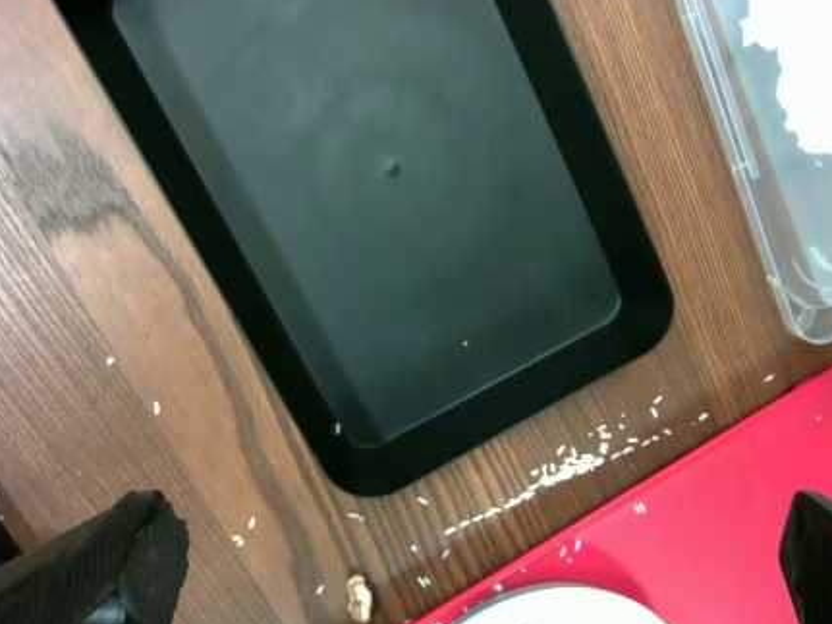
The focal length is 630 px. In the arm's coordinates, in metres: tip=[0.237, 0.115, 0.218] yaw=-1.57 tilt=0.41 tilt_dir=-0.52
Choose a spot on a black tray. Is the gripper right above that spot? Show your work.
Black tray: at (348, 87)
Where the gripper would land: (386, 321)
Offset right in the picture ≈ -0.018 m
Offset up in the picture ≈ 0.115 m
Picture right, in the arm's axes = (cos(yaw), sin(yaw)) = (cos(-1.57), sin(-1.57)) = (0.001, -1.000)
Picture up, in the arm's axes = (-sin(yaw), cos(yaw)) = (1.000, 0.001)
Move = offset right × picture right + offset up × picture up = -0.018 × (0.001, -1.000) + 0.115 × (1.000, 0.001) = (0.115, 0.018) m
Target = tip + move = (0.237, 0.115) + (0.115, 0.018) = (0.352, 0.133) m
Distance to move = √(0.115² + 0.018²) = 0.116 m
Lined up (within 0.02 m)? 0.116 ≥ 0.02, so no
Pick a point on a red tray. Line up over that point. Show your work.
Red tray: at (678, 543)
Where the gripper would land: (386, 321)
Offset right in the picture ≈ 0.171 m
Offset up in the picture ≈ -0.137 m
Picture right, in the arm's axes = (cos(yaw), sin(yaw)) = (cos(-1.57), sin(-1.57)) = (0.001, -1.000)
Picture up, in the arm's axes = (-sin(yaw), cos(yaw)) = (1.000, 0.001)
Move = offset right × picture right + offset up × picture up = 0.171 × (0.001, -1.000) + (-0.137) × (1.000, 0.001) = (-0.137, -0.171) m
Target = tip + move = (0.237, 0.115) + (-0.137, -0.171) = (0.100, -0.056) m
Distance to move = √((-0.137)² + (-0.171)²) = 0.219 m
Already lined up (within 0.02 m)? 0.219 ≥ 0.02, so no
